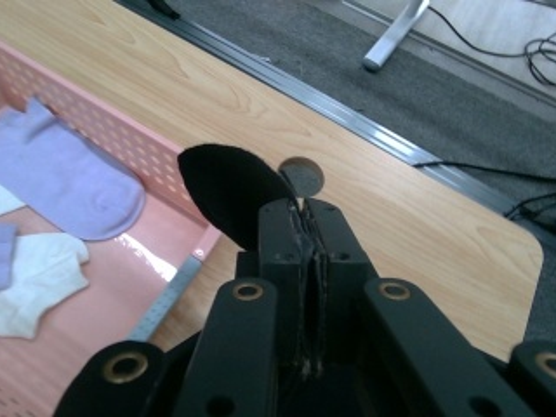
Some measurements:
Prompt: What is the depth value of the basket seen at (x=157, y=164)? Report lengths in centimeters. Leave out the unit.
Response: 31.7

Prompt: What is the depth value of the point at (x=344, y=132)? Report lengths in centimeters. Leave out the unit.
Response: 42.5

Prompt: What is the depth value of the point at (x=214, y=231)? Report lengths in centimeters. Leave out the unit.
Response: 26.2

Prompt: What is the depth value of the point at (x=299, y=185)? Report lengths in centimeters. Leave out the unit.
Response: 39.2

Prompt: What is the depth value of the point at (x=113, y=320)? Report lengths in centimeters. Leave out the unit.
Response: 30.2

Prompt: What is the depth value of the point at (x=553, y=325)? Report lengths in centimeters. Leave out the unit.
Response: 104.9

